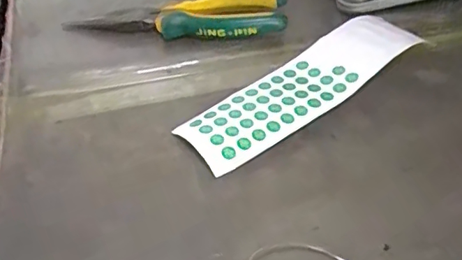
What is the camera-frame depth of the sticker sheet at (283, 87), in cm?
37.4
